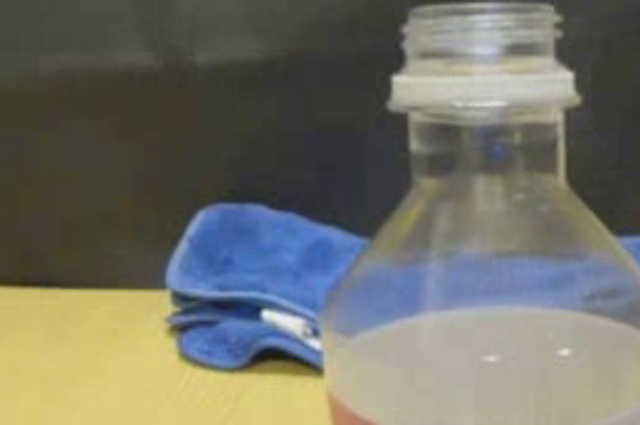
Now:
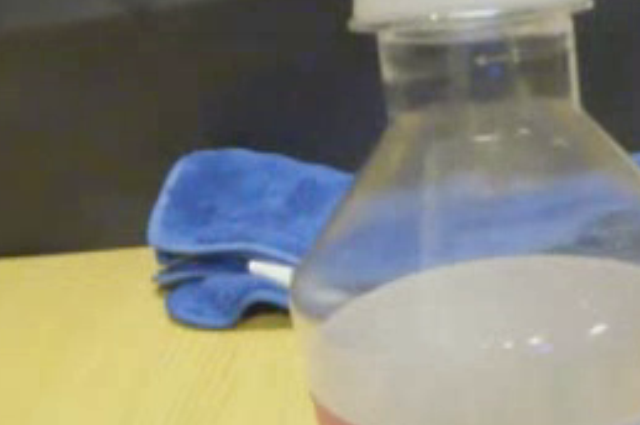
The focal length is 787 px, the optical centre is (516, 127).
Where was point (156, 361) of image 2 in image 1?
[165, 397]
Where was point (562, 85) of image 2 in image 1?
[553, 166]
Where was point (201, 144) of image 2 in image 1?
[223, 197]
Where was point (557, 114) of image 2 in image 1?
[548, 188]
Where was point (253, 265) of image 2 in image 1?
[265, 313]
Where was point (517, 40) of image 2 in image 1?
[519, 126]
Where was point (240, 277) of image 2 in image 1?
[253, 324]
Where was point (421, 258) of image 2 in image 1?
[425, 306]
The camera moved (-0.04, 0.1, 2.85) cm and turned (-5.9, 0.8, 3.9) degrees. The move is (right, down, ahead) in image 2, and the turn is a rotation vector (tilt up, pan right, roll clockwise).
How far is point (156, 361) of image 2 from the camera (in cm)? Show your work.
Same point in image 1: (165, 397)
Lens distortion: too large to triangulate
Depth by eye ≈ 37.8 cm
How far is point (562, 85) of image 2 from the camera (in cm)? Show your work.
Same point in image 1: (553, 166)
Lens distortion: too large to triangulate
Depth by eye ≈ 10.6 cm
